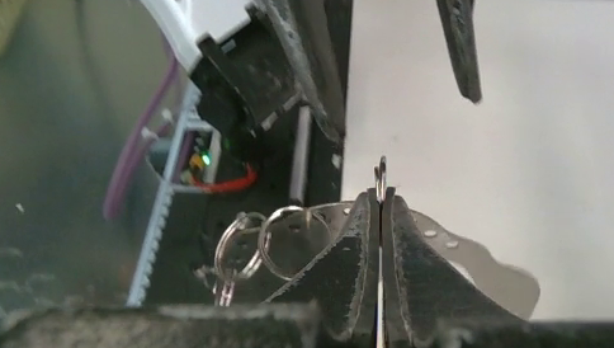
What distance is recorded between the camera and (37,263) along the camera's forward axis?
19.26 inches

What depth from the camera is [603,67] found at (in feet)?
1.88

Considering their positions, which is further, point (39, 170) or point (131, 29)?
point (131, 29)

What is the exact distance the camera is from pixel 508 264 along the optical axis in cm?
45.7

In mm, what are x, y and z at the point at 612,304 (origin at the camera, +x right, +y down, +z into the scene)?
(254, 110, 430)

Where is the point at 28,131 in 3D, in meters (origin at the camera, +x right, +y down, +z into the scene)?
(-0.265, -0.042, 0.567)

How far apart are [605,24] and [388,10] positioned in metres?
0.26

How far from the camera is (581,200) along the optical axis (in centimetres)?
48.5

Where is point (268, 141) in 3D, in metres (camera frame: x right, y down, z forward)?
(-0.033, -0.030, 0.508)

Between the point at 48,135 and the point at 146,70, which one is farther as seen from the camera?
the point at 146,70

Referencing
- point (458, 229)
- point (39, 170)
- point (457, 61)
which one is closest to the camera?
point (457, 61)

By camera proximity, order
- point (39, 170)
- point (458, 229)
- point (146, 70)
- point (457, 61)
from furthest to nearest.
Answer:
1. point (146, 70)
2. point (39, 170)
3. point (458, 229)
4. point (457, 61)

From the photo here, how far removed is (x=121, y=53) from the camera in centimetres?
62.0

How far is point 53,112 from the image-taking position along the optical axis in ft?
1.90

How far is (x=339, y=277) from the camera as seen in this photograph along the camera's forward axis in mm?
90

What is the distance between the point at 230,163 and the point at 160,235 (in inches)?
3.46

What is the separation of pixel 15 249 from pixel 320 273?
0.47 m

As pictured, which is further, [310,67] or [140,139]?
[140,139]

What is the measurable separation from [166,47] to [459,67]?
533 millimetres

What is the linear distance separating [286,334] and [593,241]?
50.0 cm

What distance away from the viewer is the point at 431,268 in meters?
0.09

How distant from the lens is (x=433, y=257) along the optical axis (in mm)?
98

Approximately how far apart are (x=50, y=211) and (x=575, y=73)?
0.54 m
